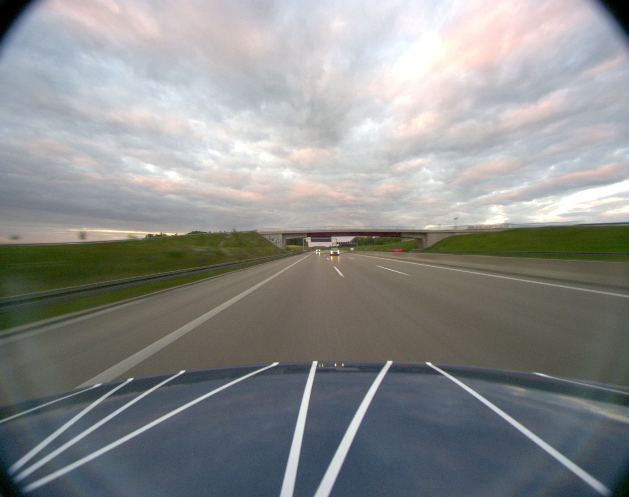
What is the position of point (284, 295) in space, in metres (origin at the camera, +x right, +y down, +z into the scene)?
(-1.11, 1.59, 7.87)

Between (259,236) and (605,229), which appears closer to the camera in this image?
(605,229)

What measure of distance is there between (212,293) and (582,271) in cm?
1399

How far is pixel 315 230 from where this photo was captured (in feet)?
208

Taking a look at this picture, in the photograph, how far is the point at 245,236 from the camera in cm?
6310

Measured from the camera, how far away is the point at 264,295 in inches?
317

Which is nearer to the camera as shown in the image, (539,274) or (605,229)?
(539,274)

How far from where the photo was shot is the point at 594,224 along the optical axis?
34.8 metres

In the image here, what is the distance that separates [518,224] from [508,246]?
585 inches

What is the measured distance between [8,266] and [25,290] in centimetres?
113

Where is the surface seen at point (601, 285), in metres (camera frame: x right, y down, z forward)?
(9.66, 1.15, 7.47)

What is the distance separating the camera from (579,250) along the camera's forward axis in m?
27.1

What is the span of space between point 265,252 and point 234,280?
2641 cm

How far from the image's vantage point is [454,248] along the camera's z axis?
52.6 meters

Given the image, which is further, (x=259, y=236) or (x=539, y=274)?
(x=259, y=236)

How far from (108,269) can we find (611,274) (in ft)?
62.9

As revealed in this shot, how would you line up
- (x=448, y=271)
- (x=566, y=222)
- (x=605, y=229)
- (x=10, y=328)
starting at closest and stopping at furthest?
(x=10, y=328) < (x=448, y=271) < (x=605, y=229) < (x=566, y=222)

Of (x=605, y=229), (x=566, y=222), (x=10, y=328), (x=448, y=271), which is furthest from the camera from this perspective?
(x=566, y=222)

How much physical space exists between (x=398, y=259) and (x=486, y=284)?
1786 centimetres

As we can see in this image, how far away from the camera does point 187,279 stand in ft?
35.2

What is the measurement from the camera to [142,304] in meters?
7.18

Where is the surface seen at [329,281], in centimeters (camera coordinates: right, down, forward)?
(67, 150, 1102)

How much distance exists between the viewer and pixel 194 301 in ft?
24.4
